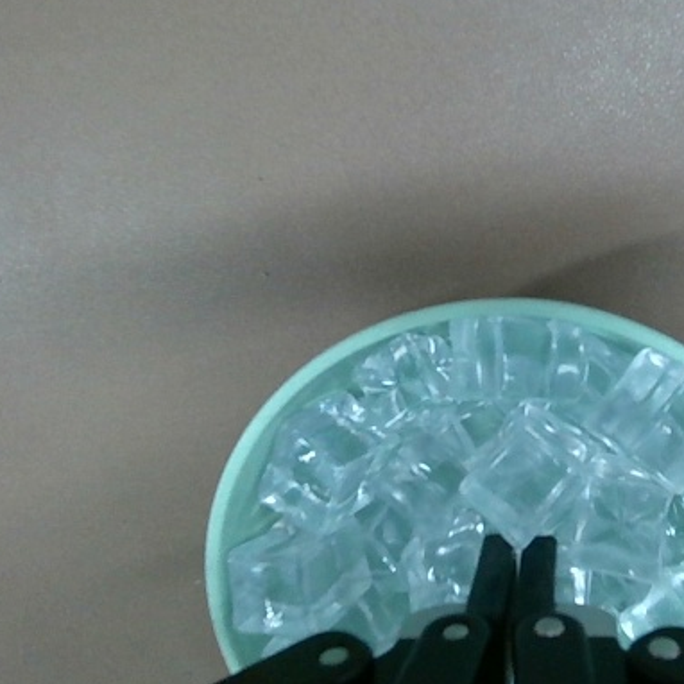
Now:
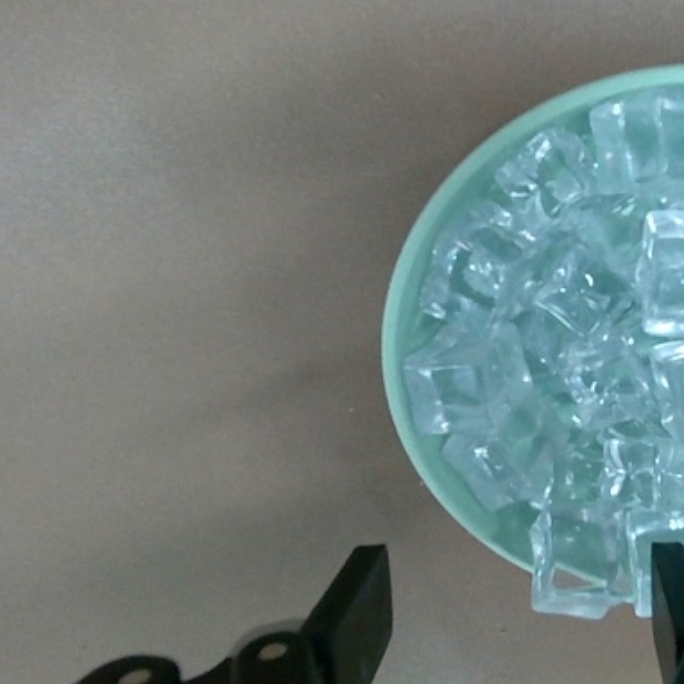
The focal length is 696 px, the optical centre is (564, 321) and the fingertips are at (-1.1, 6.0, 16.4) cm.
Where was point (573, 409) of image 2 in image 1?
[409, 604]
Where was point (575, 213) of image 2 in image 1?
[429, 413]
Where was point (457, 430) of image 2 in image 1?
[281, 632]
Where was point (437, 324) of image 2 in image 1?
[275, 515]
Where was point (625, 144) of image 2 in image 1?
[480, 357]
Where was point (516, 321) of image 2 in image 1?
[358, 515]
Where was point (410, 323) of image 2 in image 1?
[245, 511]
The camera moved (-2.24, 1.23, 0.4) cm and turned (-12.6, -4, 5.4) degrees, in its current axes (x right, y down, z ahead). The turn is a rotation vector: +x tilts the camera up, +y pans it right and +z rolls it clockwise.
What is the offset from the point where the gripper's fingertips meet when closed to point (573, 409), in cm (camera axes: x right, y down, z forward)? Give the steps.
Match in image 1: (409, 604)
Lens distortion: small
Corrected for the turn = (409, 604) rotated by (12.6, 4, -5.4) degrees = (486, 446)
Parallax in x = 486 - 573 = -87 px
Pixels from centre = 486 - 564 = -78 px
Depth = (focal length * move right - pixels from centre * move ahead) / parallax = (696 * (-2.24) - (-78) * 0.4) / (-87) = (-1559.04 - (-31.2)) / (-87) = -1527.84 / (-87) = 17.6 cm
Right of the camera = (x - centre x) * depth / focal length = (573 - 564) * 17.6 / 696 = 0.2 cm
Down from the camera = (y - centre y) * depth / focal length = (409 - 321) * 17.6 / 696 = 2.2 cm
Offset = (right, down, depth) - fingertips = (0.2, 2.2, 17.6) - (-1.1, 6.0, 16.4) = (1.3, -3.8, 1.2) cm
Is that point where the fingertips would close? no
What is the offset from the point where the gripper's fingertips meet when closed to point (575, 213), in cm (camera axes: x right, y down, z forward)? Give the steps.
Match in image 1: (429, 413)
Lens distortion: small
Corrected for the turn = (429, 413) rotated by (12.6, 4, -5.4) degrees = (482, 269)
Parallax in x = 482 - 575 = -93 px
Pixels from centre = 482 - 564 = -82 px
Depth = (focal length * move right - pixels from centre * move ahead) / parallax = (696 * (-2.24) - (-82) * 0.4) / (-93) = (-1559.04 - (-32.8)) / (-93) = -1526.24 / (-93) = 16.4 cm
Right of the camera = (x - centre x) * depth / focal length = (575 - 564) * 16.4 / 696 = 0.3 cm
Down from the camera = (y - centre y) * depth / focal length = (213 - 321) * 16.4 / 696 = -2.5 cm
Offset = (right, down, depth) - fingertips = (0.3, -2.5, 16.4) - (-1.1, 6.0, 16.4) = (1.4, -8.5, 0.0) cm
Is that point where the fingertips would close? no
